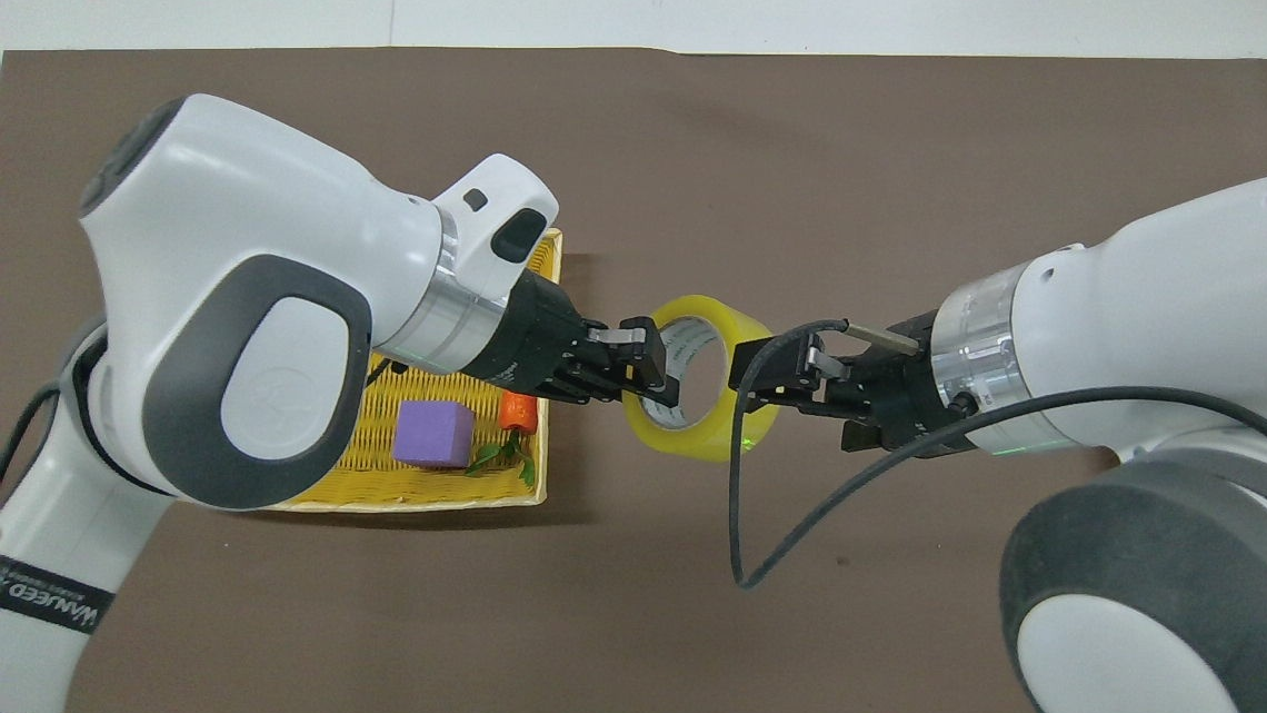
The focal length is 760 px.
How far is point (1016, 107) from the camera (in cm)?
92.8
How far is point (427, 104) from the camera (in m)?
0.923
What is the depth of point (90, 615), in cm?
38.0
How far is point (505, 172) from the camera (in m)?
0.436
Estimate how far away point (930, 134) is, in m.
0.926
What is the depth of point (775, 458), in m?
0.862
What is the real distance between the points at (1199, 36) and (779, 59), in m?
0.522
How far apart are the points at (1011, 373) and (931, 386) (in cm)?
5.6
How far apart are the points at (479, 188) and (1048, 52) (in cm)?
78.8
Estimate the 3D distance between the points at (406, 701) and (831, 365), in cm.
67.1
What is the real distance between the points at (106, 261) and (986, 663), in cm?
85.1
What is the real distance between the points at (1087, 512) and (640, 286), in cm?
69.5
